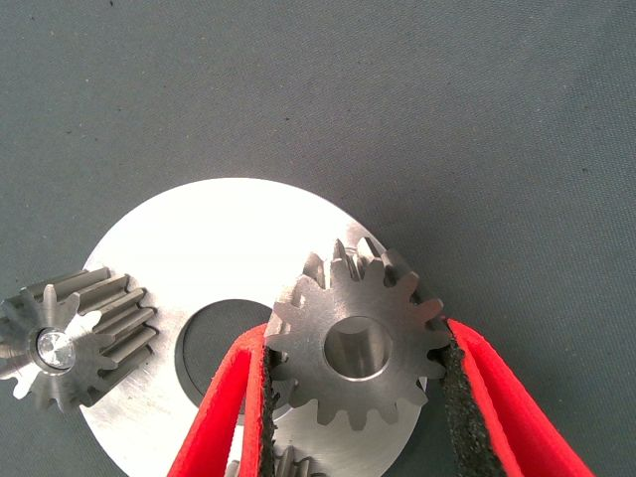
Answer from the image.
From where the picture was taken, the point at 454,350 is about 84mm away.
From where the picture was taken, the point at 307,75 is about 135mm away.
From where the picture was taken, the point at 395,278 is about 86mm away.
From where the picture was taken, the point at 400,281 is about 84mm away.
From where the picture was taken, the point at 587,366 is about 142mm away.
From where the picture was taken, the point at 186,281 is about 140mm away.
